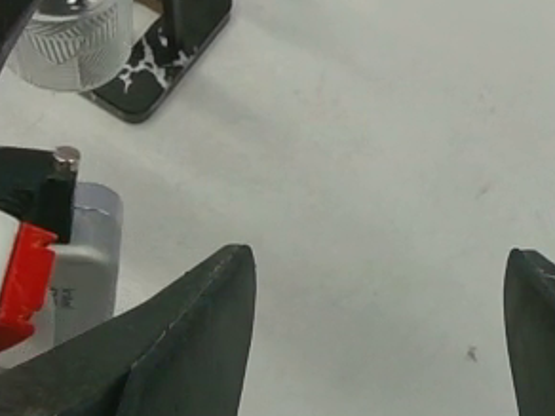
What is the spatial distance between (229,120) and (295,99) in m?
0.059

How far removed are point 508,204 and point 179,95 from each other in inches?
11.31

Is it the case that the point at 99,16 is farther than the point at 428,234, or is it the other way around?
the point at 428,234

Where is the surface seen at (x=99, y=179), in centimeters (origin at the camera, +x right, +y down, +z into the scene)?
(-12.8, -2.2, 57.3)

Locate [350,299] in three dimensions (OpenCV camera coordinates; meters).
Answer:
(0.057, 0.069, 0.575)

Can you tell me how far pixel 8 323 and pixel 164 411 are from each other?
63mm

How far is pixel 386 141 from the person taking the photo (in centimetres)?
62.4

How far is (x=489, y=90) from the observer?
658 mm

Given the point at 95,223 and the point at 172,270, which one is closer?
the point at 95,223

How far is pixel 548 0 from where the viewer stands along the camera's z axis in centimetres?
70.2

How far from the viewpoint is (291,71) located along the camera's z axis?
0.629 m

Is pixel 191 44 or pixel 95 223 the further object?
pixel 191 44

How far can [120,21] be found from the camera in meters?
0.382

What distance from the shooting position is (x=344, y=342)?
565 mm

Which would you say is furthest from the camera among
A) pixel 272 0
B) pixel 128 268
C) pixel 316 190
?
pixel 272 0

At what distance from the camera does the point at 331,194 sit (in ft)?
1.971

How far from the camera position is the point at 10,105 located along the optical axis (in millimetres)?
580

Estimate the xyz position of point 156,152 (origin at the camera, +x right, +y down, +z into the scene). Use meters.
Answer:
(-0.089, -0.042, 0.587)

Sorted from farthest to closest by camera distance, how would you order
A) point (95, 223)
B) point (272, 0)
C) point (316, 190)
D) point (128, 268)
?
point (272, 0) > point (316, 190) > point (128, 268) > point (95, 223)

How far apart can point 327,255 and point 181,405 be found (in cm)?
48.7

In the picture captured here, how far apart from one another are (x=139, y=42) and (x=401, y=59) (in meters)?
0.222

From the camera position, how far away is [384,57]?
64.9cm

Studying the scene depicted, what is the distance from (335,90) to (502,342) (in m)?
0.249
